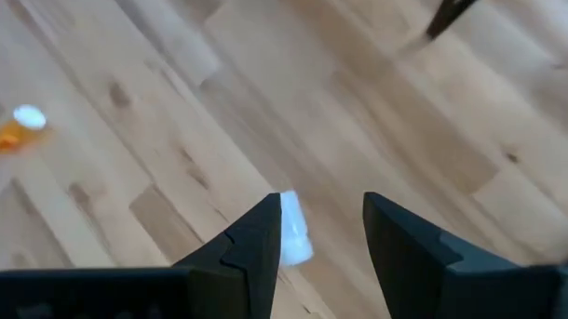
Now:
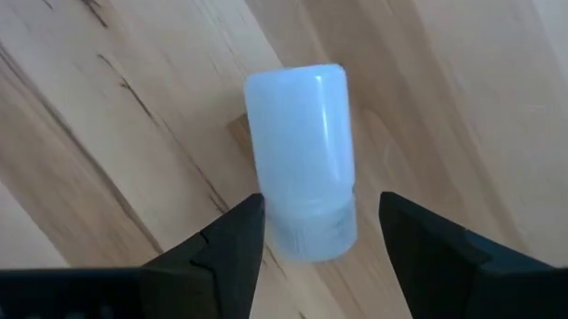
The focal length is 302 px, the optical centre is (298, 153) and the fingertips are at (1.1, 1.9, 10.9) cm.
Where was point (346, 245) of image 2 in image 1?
[311, 252]
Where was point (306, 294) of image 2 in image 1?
[304, 294]
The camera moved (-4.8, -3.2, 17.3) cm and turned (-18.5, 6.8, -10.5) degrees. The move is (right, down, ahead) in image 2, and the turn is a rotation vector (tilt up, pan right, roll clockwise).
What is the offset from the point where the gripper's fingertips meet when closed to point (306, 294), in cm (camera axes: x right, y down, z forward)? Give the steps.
Match in image 1: (304, 294)
Lens distortion: small
Without the rotation = (304, 294) rotated by (18.5, -6.8, 10.5) degrees = (254, 184)
Parallax in y = 184 - 294 = -110 px
Pixels from centre = 184 - 153 = 31 px
Depth = (focal length * move down - pixels from centre * move ahead) / parallax = (302 * (-3.2) - 31 * 17.3) / (-110) = (-966.4 - 536.3) / (-110) = -1502.7 / (-110) = 13.7 cm
Right of the camera = (x - centre x) * depth / focal length = (306 - 298) * 13.7 / 302 = 0.4 cm
Down from the camera = (y - centre y) * depth / focal length = (294 - 153) * 13.7 / 302 = 6.4 cm
From the fingertips = (right, down, depth) - fingertips = (0.4, 6.4, 13.7) - (1.1, 1.9, 10.9) = (-0.7, 4.5, 2.8) cm
Between the fingers? no
